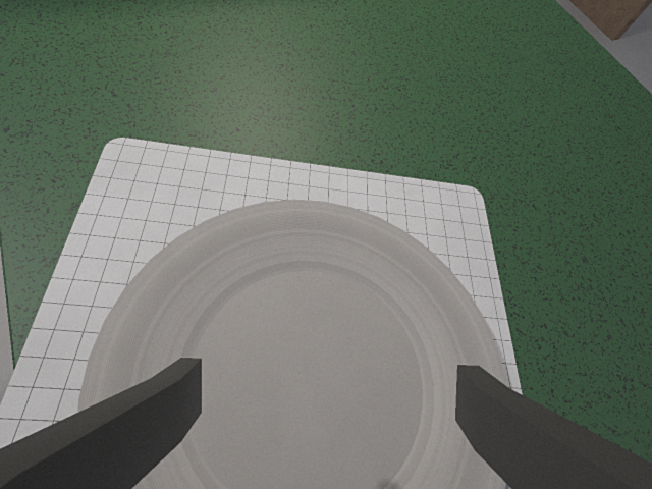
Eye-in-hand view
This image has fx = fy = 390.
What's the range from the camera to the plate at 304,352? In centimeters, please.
25.7
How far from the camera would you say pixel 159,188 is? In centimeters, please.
30.0
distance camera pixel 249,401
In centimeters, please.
23.7
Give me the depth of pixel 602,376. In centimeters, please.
29.4
